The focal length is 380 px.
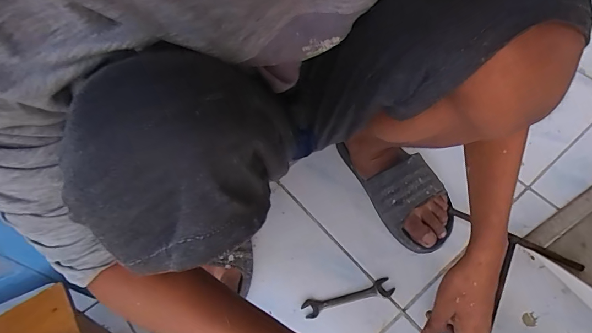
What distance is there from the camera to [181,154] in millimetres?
185

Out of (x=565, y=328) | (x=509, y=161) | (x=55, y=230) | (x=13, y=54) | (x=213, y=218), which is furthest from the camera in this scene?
(x=565, y=328)

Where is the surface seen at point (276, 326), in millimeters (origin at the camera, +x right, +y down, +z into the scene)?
(-17, 148, 346)

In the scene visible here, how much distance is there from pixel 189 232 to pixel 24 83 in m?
0.14

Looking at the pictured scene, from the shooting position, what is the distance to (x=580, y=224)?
1.765ft

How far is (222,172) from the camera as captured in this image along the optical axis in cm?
19.3

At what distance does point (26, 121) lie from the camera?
0.25 m

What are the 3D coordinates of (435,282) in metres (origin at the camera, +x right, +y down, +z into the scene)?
(0.201, 0.167, 0.526)

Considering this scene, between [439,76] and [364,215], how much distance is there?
0.40 m

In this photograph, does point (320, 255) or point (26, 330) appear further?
point (320, 255)

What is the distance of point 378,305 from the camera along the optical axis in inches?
20.36

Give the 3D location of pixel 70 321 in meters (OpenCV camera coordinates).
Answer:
(-0.244, 0.169, 0.425)

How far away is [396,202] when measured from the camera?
0.55 metres

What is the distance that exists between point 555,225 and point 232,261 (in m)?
0.48

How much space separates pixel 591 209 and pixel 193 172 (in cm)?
62.7

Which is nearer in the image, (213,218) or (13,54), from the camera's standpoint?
(213,218)

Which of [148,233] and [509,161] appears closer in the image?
[148,233]

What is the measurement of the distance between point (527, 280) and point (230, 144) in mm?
510

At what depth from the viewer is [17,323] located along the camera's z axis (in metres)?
0.43

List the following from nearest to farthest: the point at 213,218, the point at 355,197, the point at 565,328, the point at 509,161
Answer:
the point at 213,218 < the point at 509,161 < the point at 565,328 < the point at 355,197

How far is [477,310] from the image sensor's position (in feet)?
1.31

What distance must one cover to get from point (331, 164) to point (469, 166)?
262 mm

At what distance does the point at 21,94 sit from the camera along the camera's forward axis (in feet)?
0.77
